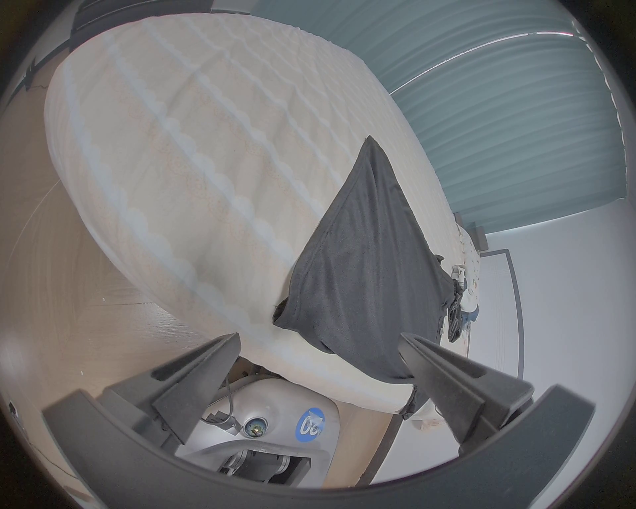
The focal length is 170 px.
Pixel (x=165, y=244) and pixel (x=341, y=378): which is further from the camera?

The farther one is pixel (x=341, y=378).

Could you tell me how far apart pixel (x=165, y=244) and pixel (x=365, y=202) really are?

Close to 273mm.

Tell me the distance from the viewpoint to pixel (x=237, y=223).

144mm, roughly.

